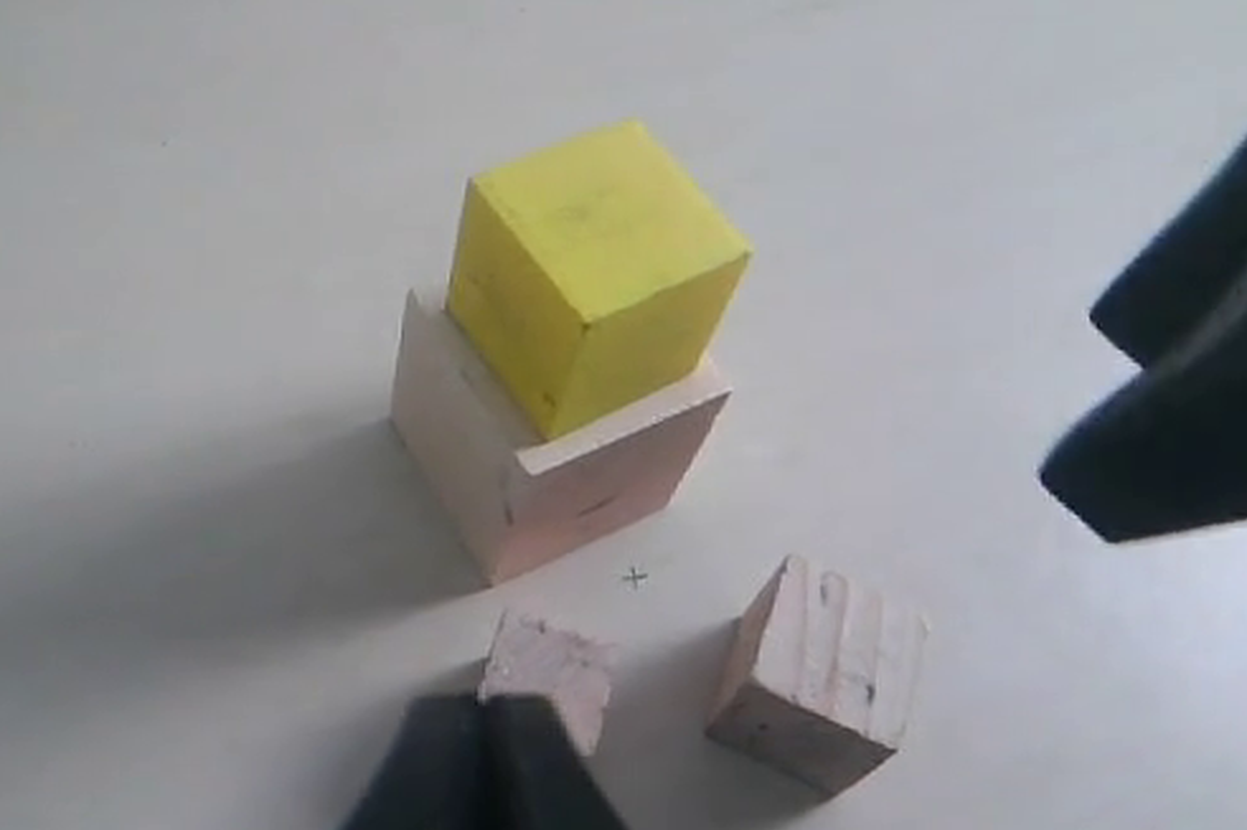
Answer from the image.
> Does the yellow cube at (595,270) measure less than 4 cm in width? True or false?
false
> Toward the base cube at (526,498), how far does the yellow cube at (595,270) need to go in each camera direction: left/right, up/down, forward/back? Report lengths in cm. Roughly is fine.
left: 2; down: 6; forward: 5
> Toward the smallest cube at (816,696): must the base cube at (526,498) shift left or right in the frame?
right
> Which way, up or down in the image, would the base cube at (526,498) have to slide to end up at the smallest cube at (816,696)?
down
